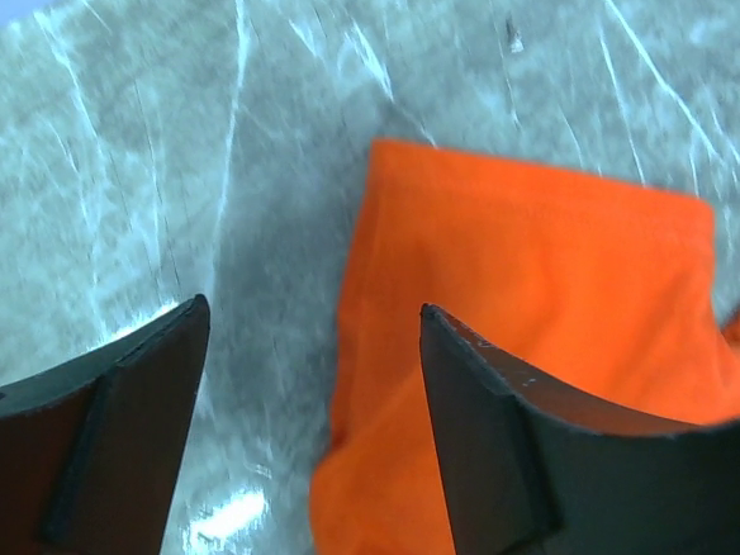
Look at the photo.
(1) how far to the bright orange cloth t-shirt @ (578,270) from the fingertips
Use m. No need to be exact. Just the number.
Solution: 0.12
